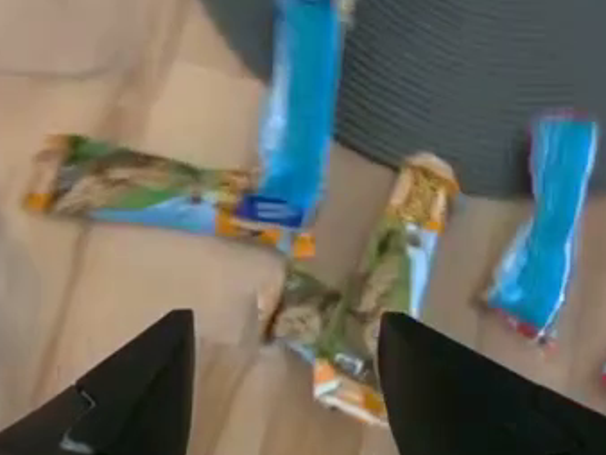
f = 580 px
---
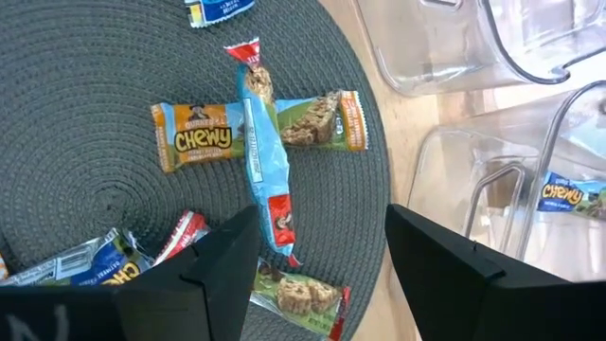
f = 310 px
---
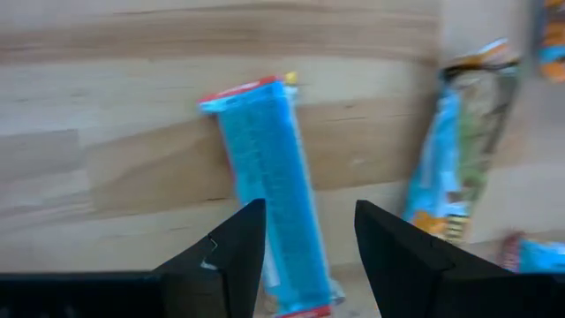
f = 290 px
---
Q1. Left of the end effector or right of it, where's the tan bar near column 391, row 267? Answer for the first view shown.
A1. right

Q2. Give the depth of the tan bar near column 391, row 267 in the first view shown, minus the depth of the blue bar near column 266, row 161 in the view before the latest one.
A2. 8.2 cm

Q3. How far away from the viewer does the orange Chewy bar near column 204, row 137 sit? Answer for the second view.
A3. 18.3 cm

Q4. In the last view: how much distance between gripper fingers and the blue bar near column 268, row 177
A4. 2.4 cm

